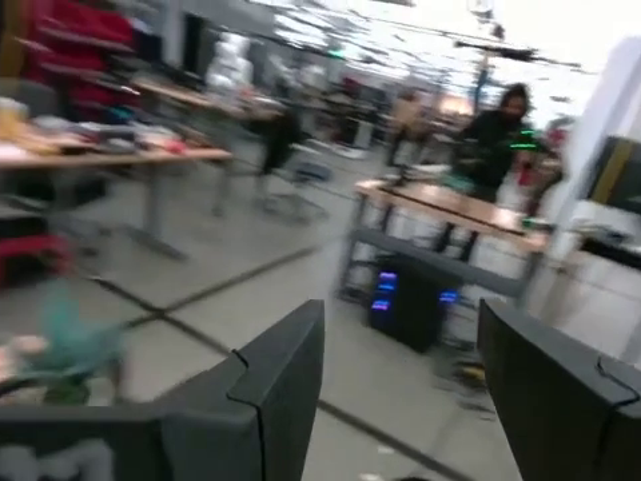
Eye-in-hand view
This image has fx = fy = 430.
Operator: Pixel (373, 47) nearer to the lens than pixel (366, 230)? Write 1 for yes and 0 for no.
Robot: 0
Operator: Estimate the camera's range to pixel (472, 390).
Robot: 2.36 metres.
Operator: Please tell me the depth of pixel (151, 55) as seen from the camera.
Robot: 4.66 metres.
Operator: I need to know: is pixel (331, 59) nearer the camera than pixel (432, 277) is? Write 1 for yes and 0 for no.
Robot: 0
Operator: what depth is pixel (90, 269) at
Robot: 2.82 metres.
